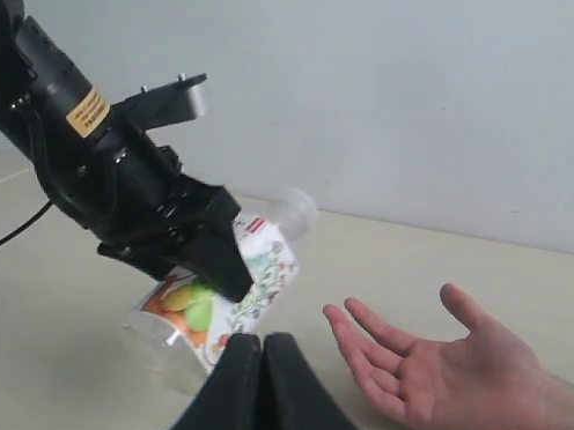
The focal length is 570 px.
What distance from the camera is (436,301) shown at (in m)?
0.632

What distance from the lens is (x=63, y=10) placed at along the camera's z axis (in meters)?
0.909

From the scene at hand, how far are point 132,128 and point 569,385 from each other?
34.0 centimetres

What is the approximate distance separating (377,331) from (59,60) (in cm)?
32.1

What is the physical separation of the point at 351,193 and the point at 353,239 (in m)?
0.083

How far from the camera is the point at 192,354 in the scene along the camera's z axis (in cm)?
34.5

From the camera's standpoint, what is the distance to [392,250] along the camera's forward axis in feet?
2.417

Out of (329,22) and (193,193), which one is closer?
(193,193)

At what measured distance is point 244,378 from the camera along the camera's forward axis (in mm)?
95

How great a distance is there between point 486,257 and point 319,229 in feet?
0.711

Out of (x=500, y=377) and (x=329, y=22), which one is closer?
(x=500, y=377)

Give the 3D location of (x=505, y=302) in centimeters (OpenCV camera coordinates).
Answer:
(23.2, 9.3, 62.6)

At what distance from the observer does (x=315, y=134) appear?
803 mm

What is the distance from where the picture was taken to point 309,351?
0.562 m

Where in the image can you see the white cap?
(292, 209)

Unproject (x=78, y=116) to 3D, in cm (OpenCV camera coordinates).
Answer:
(-11.9, -5.7, 32.1)

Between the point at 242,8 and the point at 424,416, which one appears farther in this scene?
the point at 242,8

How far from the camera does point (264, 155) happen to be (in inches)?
33.81
